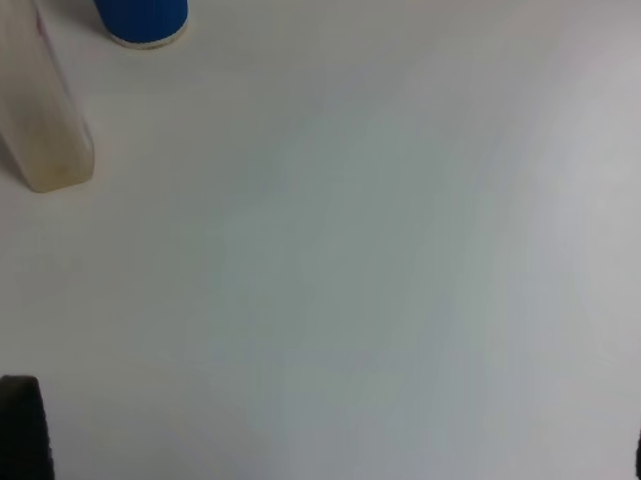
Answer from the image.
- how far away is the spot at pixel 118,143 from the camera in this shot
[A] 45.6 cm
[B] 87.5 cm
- A
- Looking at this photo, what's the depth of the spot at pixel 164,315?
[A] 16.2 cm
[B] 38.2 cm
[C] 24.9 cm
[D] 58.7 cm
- B
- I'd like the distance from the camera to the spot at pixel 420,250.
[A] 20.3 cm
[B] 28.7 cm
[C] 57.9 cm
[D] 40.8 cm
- D
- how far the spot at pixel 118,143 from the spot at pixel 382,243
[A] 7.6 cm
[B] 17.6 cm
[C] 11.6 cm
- B
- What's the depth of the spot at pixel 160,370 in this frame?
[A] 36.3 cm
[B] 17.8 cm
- A
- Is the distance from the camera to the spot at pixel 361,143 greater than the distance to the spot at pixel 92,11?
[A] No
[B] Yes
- A
